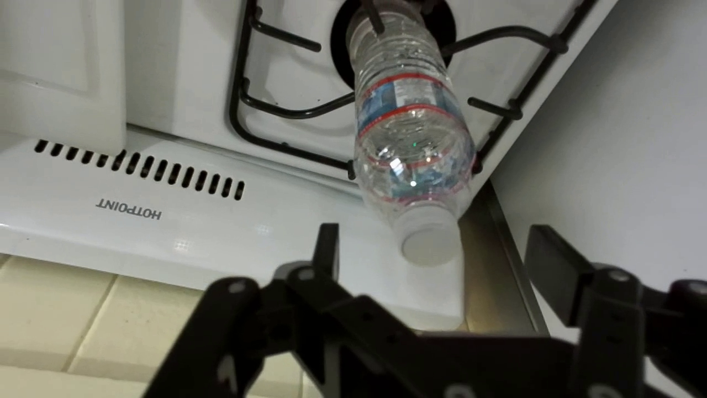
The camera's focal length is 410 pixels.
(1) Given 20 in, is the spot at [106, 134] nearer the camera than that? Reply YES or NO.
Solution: YES
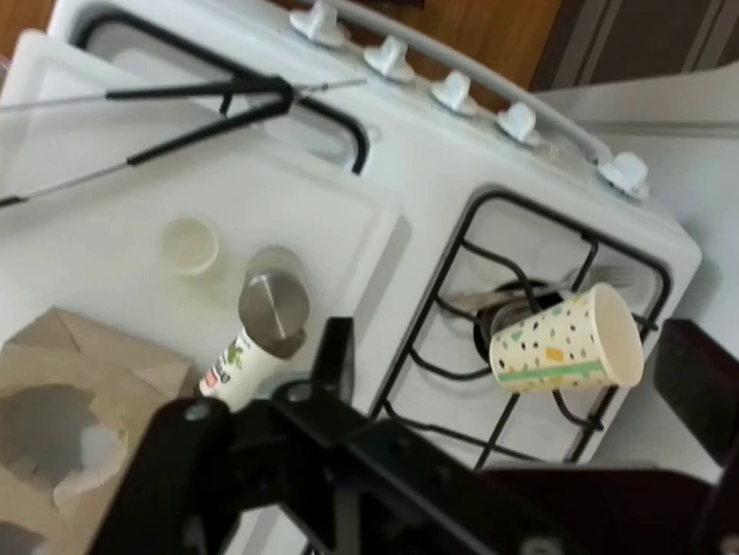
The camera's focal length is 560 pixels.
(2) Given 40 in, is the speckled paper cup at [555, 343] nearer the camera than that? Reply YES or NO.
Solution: YES
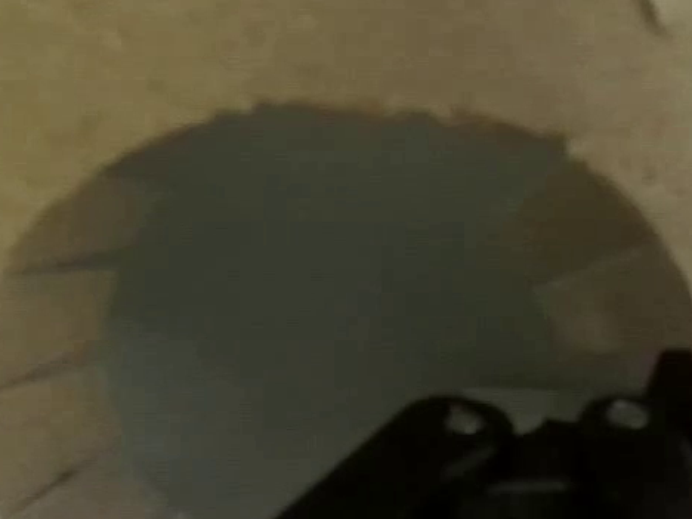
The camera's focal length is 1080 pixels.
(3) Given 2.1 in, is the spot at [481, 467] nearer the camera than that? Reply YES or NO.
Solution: NO
